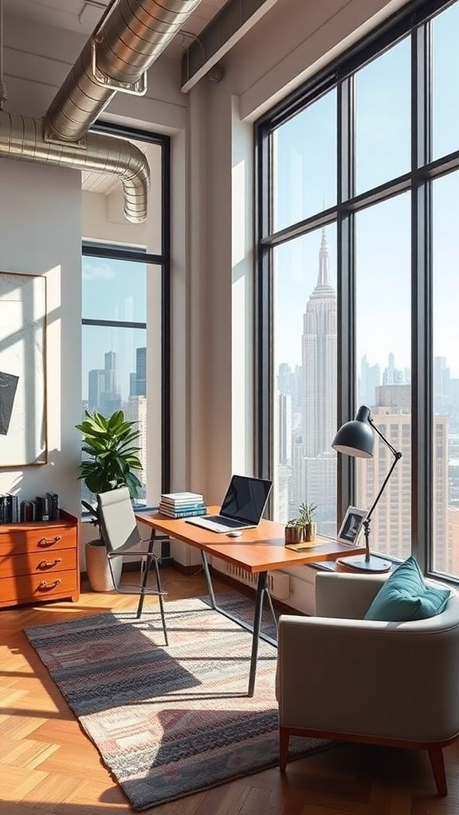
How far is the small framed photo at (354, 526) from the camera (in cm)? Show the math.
Endpoints: (358, 508), (345, 544)
Real size ≈ 20.7 cm
Size in the image = √((358 − 345)² + (544 − 508)²) = 38 px
Focal length ≈ 660 px
Depth = focal length × real size ÷ size in the image = 660 × 20.7 ÷ 38 = 359.5 cm
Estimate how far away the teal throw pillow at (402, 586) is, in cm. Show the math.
Endpoints: (416, 561), (364, 619)
Real size ≈ 30.9 cm
Size in the image = √((416 − 364)² + (619 − 561)²) = 78 px
Depth = focal length × real size ÷ size in the image = 660 × 30.9 ÷ 78 = 261.5 cm
